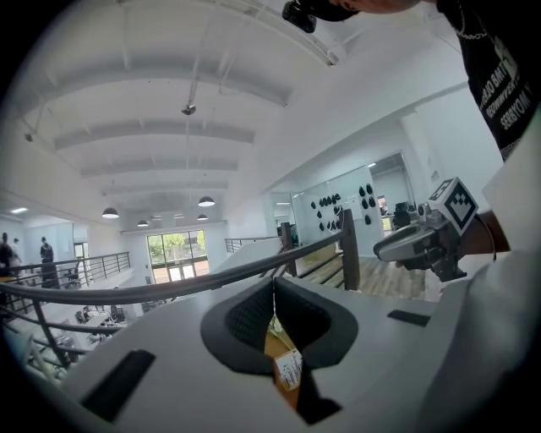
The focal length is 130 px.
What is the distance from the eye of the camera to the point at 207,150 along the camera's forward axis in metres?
3.348

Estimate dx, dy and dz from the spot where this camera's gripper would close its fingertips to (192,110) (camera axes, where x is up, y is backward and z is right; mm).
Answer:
(1414, -1108, -1045)

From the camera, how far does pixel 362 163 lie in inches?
101.86

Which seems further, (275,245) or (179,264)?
(179,264)

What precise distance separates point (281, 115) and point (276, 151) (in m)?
0.784

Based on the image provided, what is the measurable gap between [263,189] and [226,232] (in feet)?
13.248

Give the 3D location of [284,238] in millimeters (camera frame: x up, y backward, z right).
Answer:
(-500, -2667, 254)

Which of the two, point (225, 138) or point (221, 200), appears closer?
point (225, 138)

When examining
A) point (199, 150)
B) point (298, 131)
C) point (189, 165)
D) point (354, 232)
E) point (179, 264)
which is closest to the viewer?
point (354, 232)

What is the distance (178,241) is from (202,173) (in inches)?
135.42

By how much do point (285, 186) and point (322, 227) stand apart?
178.1 cm

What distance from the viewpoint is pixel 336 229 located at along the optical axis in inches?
139.74

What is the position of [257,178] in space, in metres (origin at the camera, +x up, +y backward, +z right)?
(0.971, -3.320, -0.400)

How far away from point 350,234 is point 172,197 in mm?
6547

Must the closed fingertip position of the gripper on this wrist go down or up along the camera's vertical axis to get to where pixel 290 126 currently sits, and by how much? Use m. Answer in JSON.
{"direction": "up", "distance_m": 1.735}

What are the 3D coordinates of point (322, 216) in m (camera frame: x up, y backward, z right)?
(-0.052, -3.919, 1.592)

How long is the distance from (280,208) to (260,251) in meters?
2.463

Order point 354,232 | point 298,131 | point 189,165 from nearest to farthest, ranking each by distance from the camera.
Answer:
1. point 354,232
2. point 298,131
3. point 189,165

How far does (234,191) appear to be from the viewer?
4.761m

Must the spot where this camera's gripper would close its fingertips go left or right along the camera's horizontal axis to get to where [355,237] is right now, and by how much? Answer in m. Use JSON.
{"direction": "right", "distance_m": 1.096}

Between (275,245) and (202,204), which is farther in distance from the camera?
(202,204)

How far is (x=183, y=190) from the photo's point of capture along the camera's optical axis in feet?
14.912

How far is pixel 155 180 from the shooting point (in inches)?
142.43

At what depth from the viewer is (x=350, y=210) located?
1551mm

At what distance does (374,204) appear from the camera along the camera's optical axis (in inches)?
103.88

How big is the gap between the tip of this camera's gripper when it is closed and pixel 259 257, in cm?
238.3

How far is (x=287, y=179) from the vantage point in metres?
2.754
